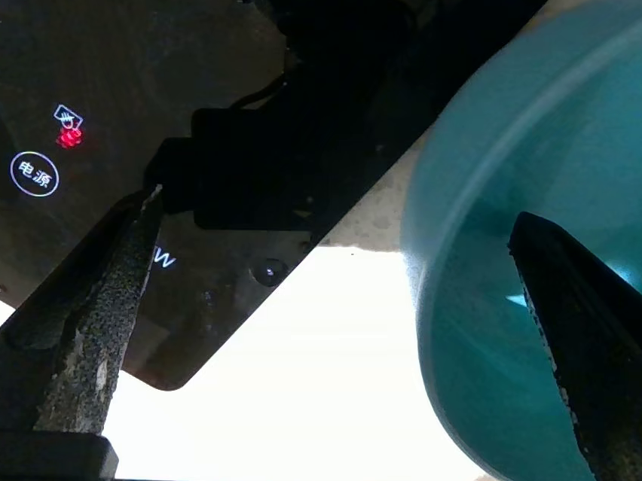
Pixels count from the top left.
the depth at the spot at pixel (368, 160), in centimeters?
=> Its depth is about 12.7 centimeters.
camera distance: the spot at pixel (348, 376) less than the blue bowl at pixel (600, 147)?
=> no
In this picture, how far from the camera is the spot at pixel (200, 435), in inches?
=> About 6.6 inches from the camera.
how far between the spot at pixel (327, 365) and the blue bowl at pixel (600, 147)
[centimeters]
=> 9.8 centimeters or so.
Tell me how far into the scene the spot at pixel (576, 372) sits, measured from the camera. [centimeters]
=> It's roughly 9.2 centimeters from the lens.
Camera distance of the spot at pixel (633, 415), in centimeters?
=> Its depth is about 7.7 centimeters.
